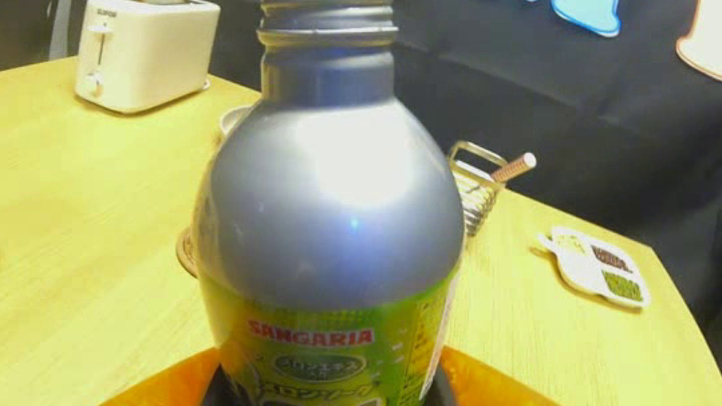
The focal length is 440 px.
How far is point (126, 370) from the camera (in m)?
0.223
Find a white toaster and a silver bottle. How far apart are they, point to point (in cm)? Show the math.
White toaster: pixel (142, 60), depth ≈ 52.4 cm
Silver bottle: pixel (327, 211), depth ≈ 7.8 cm
Gap across the image ≈ 30.6 cm
Depth gap = 52.4 - 7.8 = 44.6 cm
Distance = sqrt(gap across the image^2 + depth gap^2) = sqrt(30.6^2 + 44.6^2) = 54.1 cm
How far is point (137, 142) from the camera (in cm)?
49.0
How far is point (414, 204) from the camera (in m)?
0.083
